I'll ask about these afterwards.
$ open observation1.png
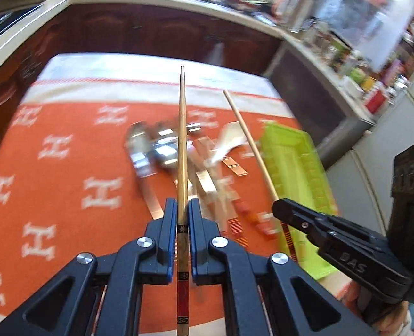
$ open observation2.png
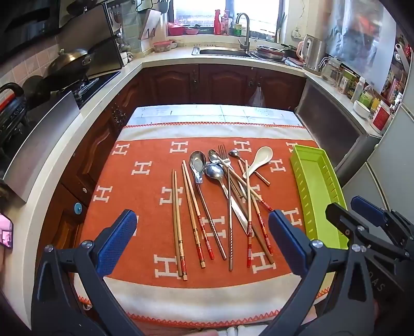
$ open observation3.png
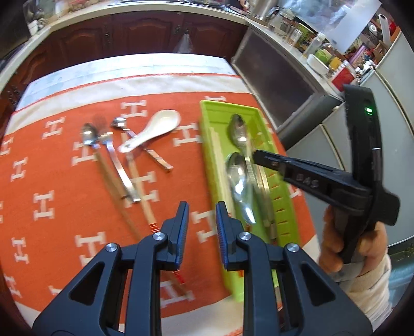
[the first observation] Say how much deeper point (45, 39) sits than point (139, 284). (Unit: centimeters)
It's 33.6 centimeters farther away.

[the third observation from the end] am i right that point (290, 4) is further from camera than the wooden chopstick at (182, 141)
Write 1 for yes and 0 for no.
1

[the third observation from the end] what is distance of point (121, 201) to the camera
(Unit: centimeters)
24.1 centimeters or so.

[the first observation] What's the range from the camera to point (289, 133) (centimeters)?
About 39.8 centimeters from the camera.

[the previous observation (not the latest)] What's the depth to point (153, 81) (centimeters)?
The camera is 89.7 centimeters from point (153, 81).

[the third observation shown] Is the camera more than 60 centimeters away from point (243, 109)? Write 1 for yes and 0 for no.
0

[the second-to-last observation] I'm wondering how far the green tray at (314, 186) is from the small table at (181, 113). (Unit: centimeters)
About 48.8 centimeters apart.

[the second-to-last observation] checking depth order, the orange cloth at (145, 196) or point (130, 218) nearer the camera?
It's point (130, 218).

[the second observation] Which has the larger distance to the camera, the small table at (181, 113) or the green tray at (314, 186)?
The small table is more distant.

